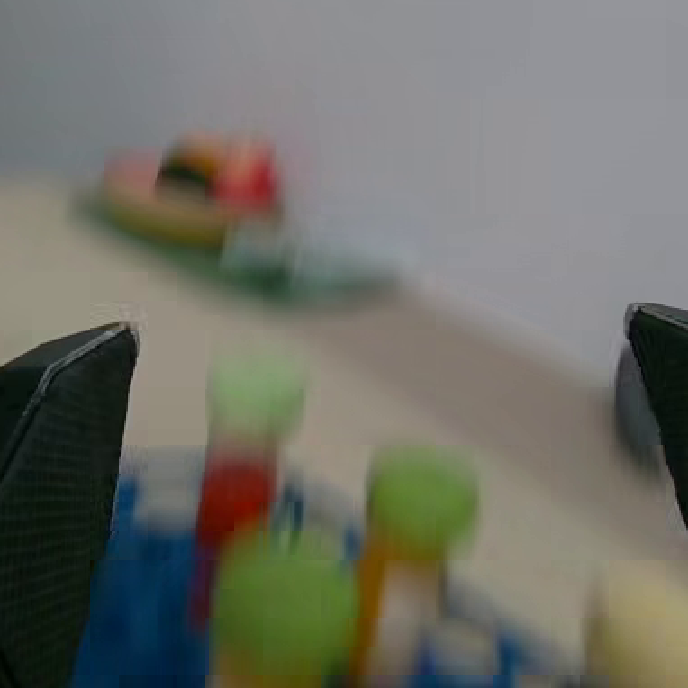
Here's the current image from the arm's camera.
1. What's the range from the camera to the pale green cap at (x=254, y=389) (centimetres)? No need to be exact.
24 centimetres
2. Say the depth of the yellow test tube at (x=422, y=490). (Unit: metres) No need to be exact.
0.20 metres
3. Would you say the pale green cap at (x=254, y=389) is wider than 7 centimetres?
no
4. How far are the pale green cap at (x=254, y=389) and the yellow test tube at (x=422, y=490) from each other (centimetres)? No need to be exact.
7 centimetres
